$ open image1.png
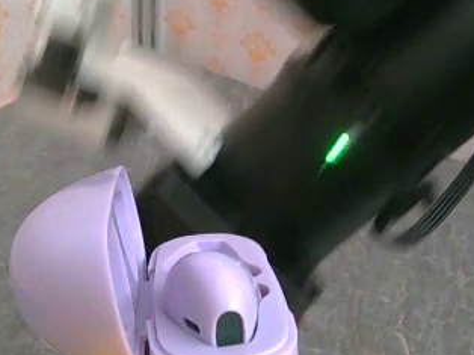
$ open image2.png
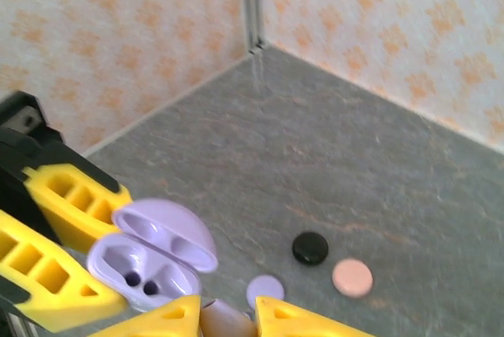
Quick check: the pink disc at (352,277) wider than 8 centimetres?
nope

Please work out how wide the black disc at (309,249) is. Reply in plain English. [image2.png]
From the image, the width of the black disc at (309,249) is estimated at 4.9 centimetres.

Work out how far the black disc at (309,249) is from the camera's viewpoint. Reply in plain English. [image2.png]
The black disc at (309,249) sits 46.2 centimetres from the camera.

